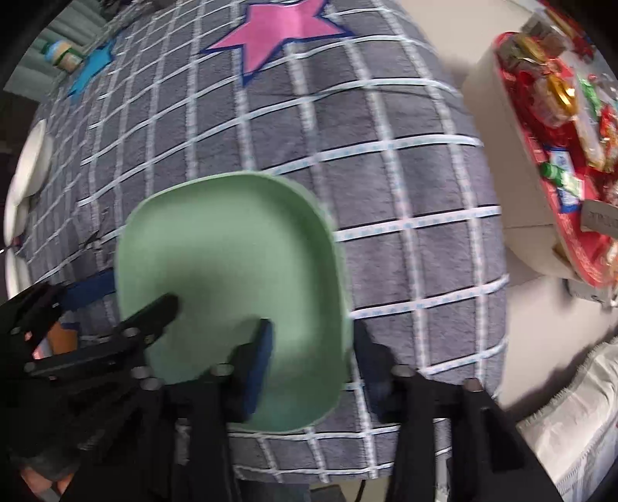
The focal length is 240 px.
**I'm trying to figure out if the surface at 420,107 or the surface at 219,88 is closer to the camera. Which?
1. the surface at 219,88
2. the surface at 420,107**
2

**i need the depth for the surface at 414,238
1. 211 mm
2. 81 mm
3. 131 mm**
3

**If I'm looking through this camera, how far away is the surface at 427,244?
1. 254 mm
2. 129 mm**
2

**What's the distance from my viewpoint to the surface at 488,296?
1. 125 mm
2. 68 mm**
1

